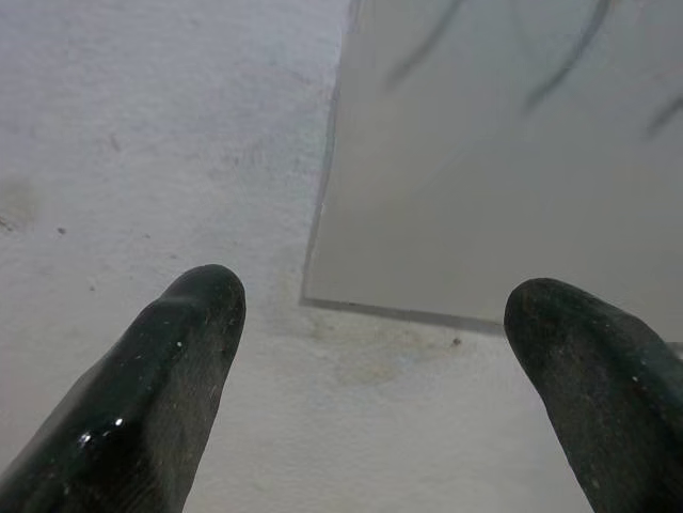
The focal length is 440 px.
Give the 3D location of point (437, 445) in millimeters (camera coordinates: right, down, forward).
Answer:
(58, 119, 270)

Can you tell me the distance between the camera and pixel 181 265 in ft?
0.685

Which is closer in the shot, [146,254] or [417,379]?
[146,254]

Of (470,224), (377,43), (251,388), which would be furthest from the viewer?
(251,388)

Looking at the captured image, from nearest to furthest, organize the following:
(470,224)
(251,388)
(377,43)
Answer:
(377,43) < (470,224) < (251,388)

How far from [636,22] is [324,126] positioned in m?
0.131

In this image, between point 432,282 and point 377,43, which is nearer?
point 377,43

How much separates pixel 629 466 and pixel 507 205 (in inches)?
6.01

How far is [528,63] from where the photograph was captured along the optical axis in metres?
0.177

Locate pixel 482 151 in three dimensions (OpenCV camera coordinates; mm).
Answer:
(61, -46, 191)

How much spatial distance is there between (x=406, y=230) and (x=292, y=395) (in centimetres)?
11.7

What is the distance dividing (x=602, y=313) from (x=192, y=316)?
0.237 feet

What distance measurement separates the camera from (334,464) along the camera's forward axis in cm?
27.3

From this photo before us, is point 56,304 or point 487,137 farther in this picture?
point 56,304

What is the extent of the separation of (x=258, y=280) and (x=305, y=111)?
8.4 centimetres

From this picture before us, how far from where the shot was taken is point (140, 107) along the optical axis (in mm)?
179

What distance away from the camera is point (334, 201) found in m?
0.199

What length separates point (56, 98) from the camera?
0.577ft

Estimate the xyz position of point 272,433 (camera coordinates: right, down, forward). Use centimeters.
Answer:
(-4.3, 10.6, 25.8)

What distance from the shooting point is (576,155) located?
0.194 m

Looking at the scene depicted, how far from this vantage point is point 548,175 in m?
0.197

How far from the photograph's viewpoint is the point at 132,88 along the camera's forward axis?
0.576ft

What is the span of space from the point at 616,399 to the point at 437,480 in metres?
0.252
